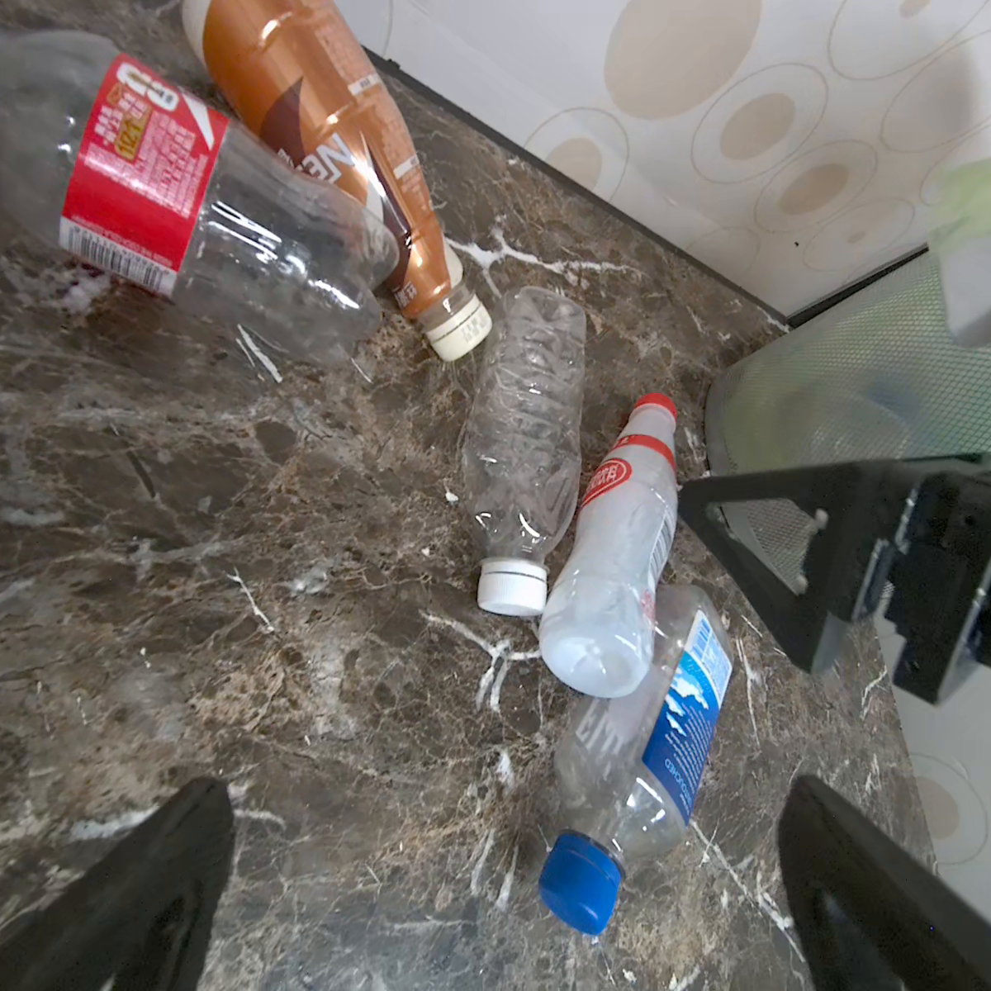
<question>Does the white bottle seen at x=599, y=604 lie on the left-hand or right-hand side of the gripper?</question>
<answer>Right.</answer>
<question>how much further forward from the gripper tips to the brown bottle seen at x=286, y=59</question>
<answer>19.9 centimetres.</answer>
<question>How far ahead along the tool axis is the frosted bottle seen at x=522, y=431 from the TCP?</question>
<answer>18.7 centimetres.</answer>
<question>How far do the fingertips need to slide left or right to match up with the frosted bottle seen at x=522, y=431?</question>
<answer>Right: 1.2 centimetres.</answer>
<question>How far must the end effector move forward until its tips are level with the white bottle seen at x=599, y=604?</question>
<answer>13.6 centimetres.</answer>
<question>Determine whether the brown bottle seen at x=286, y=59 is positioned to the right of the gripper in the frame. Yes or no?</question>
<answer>No.</answer>
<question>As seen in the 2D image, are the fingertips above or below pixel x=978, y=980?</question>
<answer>Above.</answer>
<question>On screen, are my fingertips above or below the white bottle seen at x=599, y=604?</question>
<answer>Below.</answer>
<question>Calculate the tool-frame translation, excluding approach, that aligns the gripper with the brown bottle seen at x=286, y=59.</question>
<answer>Left: 8.0 centimetres; up: 13.2 centimetres.</answer>
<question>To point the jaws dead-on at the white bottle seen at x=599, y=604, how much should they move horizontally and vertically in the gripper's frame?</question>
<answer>Right: 4.5 centimetres; down: 6.2 centimetres.</answer>
